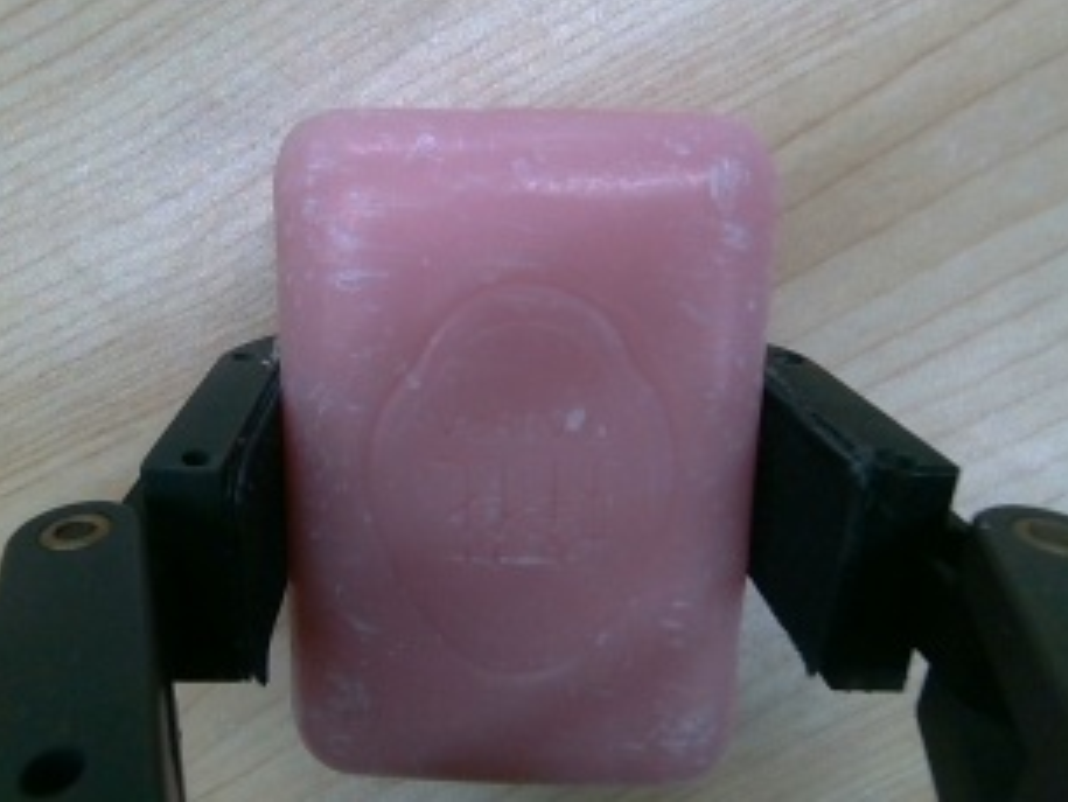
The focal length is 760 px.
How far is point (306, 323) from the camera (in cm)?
7.8
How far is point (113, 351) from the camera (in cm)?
11.2
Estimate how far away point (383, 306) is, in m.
0.07
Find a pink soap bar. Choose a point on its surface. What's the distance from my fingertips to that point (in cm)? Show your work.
Where the fingertips would meet: at (495, 432), depth ≈ 11.4 cm
Pink soap bar: at (526, 250), depth ≈ 7.2 cm
Ahead = object depth - fingertip depth = 7.2 - 11.4 = -4.2 cm
Right of the fingertips ≈ 0.0 cm
Down from the fingertips ≈ -2.0 cm
Straight-line distance = √(ahead² + right² + down²) = √((-4.2)² + 0.0² + (-2.0)²) = 4.7 cm
